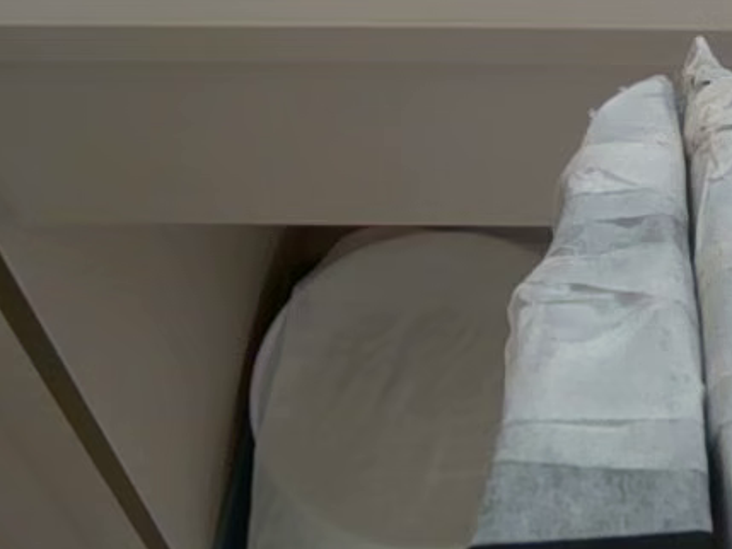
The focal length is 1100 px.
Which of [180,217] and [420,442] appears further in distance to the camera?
[420,442]

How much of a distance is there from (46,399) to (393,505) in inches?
10.20

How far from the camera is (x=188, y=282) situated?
0.645 metres

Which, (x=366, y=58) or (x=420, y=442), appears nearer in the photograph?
(x=366, y=58)

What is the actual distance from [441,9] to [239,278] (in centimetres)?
42.8

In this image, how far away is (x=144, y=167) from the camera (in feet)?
1.295

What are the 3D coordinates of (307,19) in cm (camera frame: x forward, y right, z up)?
(33.3, -1.7, 7.7)

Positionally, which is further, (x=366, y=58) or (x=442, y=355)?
(x=442, y=355)

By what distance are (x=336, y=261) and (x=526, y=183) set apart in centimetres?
43.8

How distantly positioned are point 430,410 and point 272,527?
0.119 meters

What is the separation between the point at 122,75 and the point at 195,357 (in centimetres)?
32.7

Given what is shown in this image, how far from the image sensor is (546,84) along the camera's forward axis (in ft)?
1.095

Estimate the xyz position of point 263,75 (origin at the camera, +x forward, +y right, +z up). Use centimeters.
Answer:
(35.0, -3.1, 6.2)

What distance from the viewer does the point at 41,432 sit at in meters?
0.522

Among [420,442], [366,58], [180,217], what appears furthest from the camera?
[420,442]

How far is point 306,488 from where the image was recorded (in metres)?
0.708

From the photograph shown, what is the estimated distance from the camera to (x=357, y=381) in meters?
0.750

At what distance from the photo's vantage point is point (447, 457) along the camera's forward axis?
27.92 inches

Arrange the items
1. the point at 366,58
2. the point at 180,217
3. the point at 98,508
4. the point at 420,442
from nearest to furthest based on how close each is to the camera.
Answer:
the point at 366,58 → the point at 180,217 → the point at 98,508 → the point at 420,442

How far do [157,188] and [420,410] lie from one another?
1.202 ft

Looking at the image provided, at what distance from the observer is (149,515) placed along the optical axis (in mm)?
612

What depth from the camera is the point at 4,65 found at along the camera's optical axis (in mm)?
362

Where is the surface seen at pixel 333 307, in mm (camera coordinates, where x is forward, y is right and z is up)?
(787, -20, -22)
